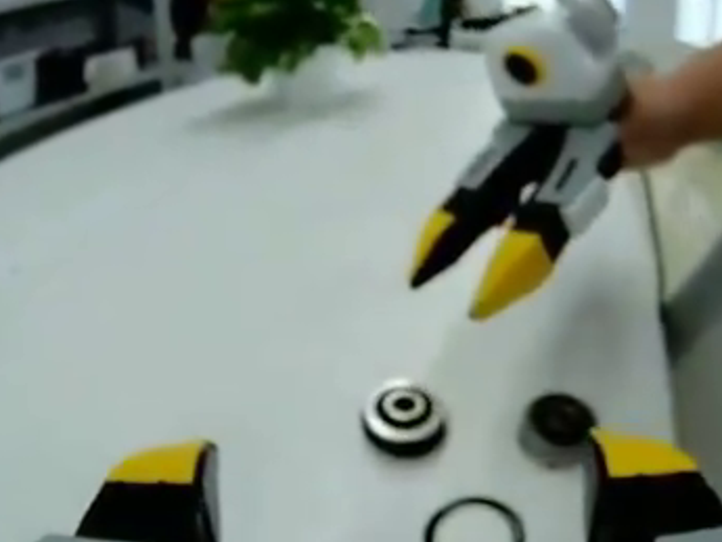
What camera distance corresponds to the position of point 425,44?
72.20 inches

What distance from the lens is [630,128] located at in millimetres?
231

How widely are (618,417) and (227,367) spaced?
0.806 feet

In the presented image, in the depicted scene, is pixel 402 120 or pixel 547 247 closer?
pixel 547 247

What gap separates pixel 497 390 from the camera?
0.828ft

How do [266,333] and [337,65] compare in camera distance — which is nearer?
[266,333]

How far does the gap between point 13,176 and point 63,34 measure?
204.5 centimetres

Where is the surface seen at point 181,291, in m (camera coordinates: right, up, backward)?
(-0.149, -0.019, -0.349)

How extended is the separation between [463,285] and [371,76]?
98.4 centimetres

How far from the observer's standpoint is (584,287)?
32.8 centimetres

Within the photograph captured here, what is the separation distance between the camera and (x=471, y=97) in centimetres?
90.6

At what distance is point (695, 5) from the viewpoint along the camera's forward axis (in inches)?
120.81

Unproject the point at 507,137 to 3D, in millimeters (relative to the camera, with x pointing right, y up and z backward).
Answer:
(93, 85, -264)

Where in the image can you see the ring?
(476, 536)

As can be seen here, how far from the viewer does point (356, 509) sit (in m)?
0.195

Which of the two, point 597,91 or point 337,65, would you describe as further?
point 337,65

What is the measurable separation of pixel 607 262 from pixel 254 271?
311 millimetres

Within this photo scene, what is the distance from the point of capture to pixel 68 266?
38.5 centimetres
